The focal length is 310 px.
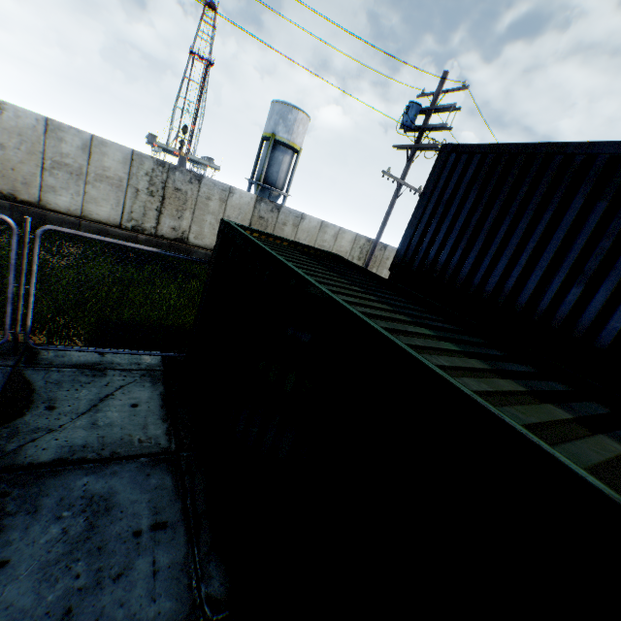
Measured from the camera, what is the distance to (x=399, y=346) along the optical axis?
188 centimetres

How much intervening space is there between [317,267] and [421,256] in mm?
3430

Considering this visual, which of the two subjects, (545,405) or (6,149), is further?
(6,149)

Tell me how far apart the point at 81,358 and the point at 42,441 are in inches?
76.2

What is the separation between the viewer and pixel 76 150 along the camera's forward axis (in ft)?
34.8

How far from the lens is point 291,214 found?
49.6ft

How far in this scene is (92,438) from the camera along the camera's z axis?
404cm

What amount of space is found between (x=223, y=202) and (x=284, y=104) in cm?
2170

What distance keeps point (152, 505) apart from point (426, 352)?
3.45 metres

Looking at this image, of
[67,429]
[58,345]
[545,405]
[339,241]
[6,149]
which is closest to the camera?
[545,405]

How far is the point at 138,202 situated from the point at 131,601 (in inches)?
495

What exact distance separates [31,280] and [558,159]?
8.42 m

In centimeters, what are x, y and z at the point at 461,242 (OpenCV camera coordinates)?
(303, -137, 624)

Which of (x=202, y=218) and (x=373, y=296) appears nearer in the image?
(x=373, y=296)

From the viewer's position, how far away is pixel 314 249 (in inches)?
247

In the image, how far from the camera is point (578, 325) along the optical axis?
4.52 meters

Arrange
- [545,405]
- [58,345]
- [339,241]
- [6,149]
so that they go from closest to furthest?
[545,405] → [58,345] → [6,149] → [339,241]

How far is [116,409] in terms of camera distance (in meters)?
4.60

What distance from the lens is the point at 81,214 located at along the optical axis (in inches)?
448

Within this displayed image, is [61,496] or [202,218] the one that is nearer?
[61,496]

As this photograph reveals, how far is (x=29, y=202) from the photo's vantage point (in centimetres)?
1059

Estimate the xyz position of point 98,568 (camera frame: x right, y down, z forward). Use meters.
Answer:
(-1.93, 2.35, 2.83)

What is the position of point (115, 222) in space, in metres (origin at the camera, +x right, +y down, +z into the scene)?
(-7.49, -3.38, 11.95)
